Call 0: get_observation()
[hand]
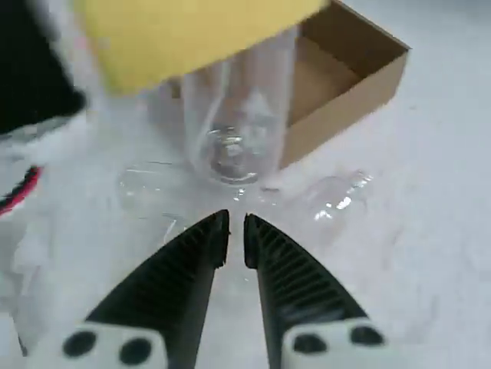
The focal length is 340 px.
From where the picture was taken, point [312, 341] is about 7.6 centimeters away.
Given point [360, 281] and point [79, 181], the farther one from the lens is point [79, 181].
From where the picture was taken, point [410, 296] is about 22.4 centimeters away.
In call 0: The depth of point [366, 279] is 23.2 centimeters.
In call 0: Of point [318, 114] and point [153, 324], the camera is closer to point [153, 324].
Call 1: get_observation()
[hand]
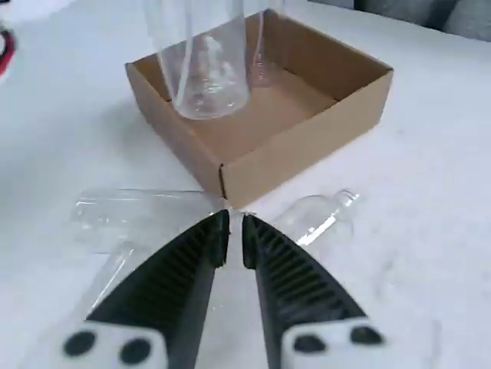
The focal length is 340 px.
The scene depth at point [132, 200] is 26.6 centimeters.
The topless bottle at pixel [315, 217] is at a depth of 23.9 centimeters.
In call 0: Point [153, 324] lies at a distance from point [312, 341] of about 3.7 centimeters.
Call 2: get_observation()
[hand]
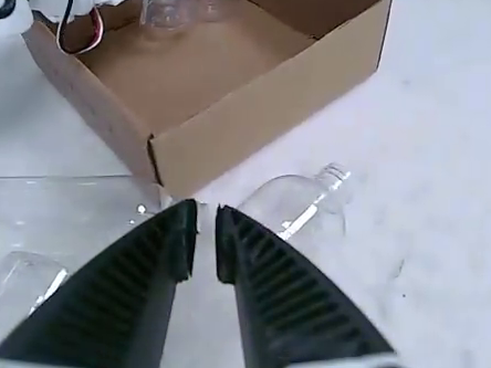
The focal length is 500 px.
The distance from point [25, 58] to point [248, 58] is 15.4 centimeters.
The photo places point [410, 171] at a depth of 25.4 centimeters.
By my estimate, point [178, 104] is 29.7 centimeters from the camera.
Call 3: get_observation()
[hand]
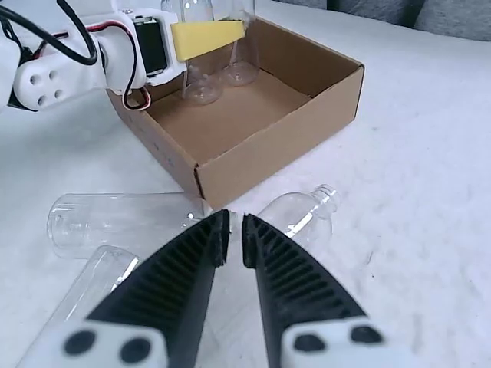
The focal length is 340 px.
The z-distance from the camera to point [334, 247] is 22.3 centimeters.
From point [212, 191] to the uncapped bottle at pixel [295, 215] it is 5.9 centimeters.
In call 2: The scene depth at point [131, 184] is 25.9 centimeters.
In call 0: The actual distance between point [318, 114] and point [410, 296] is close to 13.7 centimeters.
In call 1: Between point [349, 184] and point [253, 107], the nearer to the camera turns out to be point [349, 184].
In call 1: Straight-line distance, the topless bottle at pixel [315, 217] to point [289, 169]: 4.0 centimeters.
